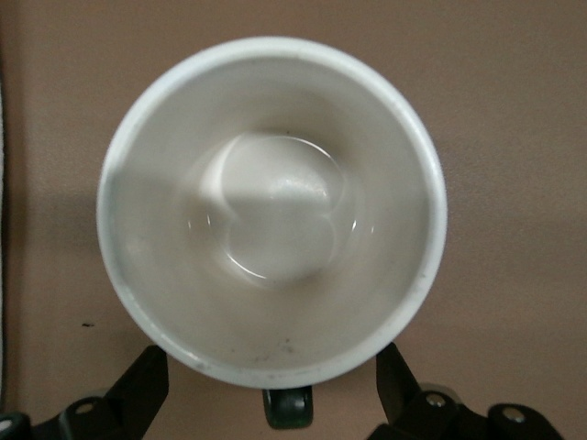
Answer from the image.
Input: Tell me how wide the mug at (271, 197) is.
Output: 9.7 cm
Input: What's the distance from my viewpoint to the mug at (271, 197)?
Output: 17.3 cm
